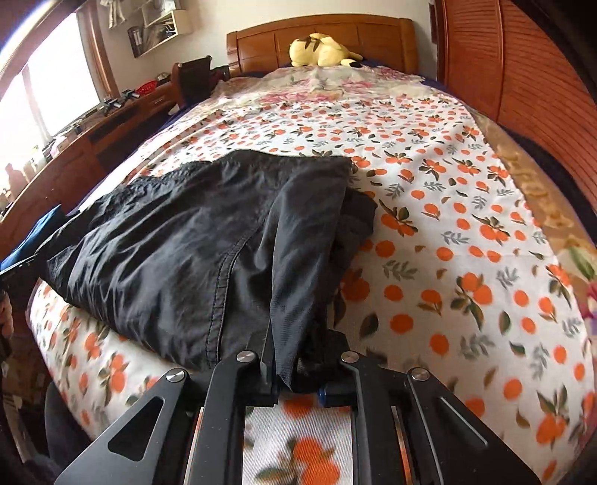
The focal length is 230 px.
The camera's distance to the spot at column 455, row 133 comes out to 13.8 in.
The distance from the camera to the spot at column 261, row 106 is 28.2 in.
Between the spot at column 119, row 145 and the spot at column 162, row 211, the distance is 57.0 in.
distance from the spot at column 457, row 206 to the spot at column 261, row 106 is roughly 29.9 in
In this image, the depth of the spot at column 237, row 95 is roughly 40.8 in.
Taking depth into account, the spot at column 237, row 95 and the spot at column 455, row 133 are 45.4 in apart.
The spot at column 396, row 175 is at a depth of 12.0 in.
